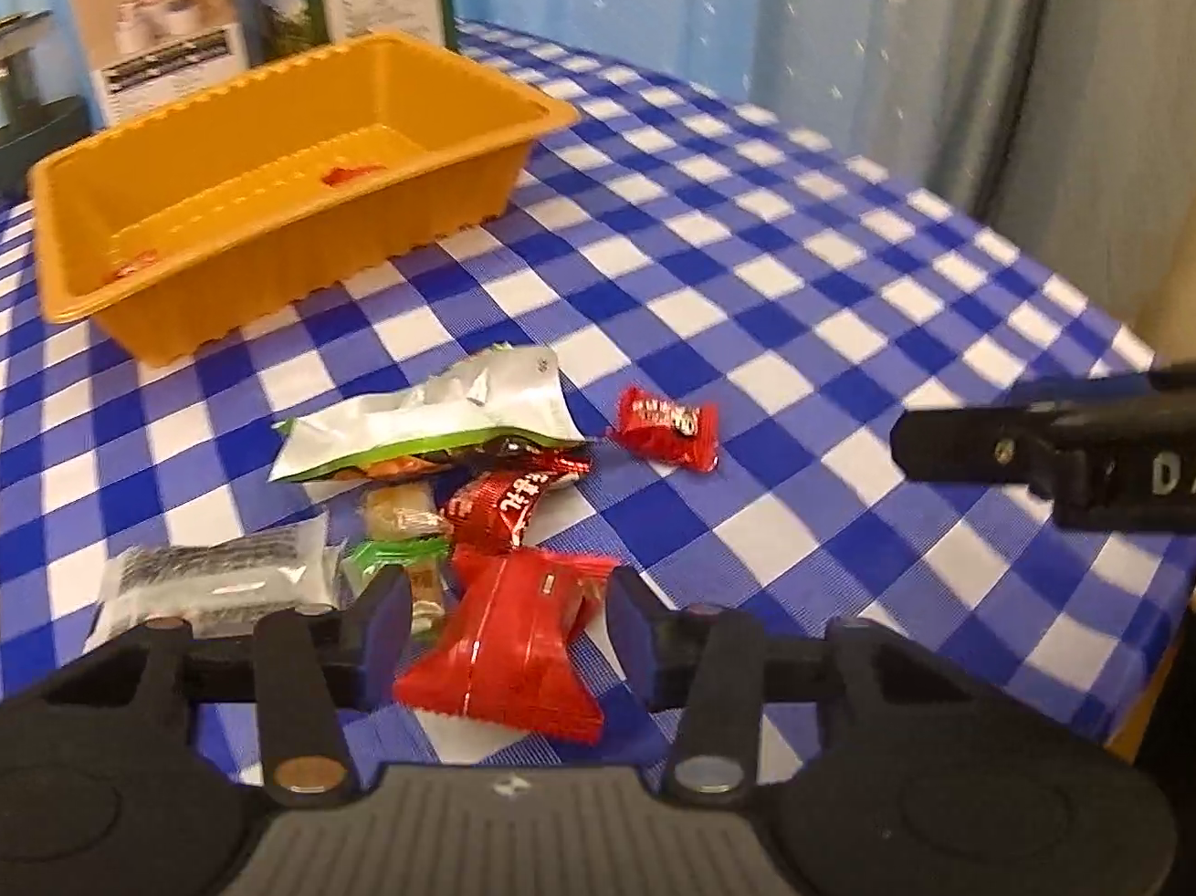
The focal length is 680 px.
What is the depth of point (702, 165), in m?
0.407
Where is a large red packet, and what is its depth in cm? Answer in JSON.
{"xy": [511, 645], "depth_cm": 15.7}
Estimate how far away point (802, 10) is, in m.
0.840
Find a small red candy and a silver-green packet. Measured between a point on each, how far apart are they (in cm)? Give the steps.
Small red candy: pixel (666, 426), depth ≈ 23.1 cm
Silver-green packet: pixel (429, 417), depth ≈ 23.4 cm
Difference across the image ≈ 8.2 cm
Depth difference = 23.4 − 23.1 = 0.3 cm
Distance = √(difference across the image² + depth difference²) = √(8.2² + 0.3²) = 8.2 cm
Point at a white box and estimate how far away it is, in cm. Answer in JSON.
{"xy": [164, 34], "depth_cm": 44.2}
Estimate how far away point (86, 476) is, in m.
0.249
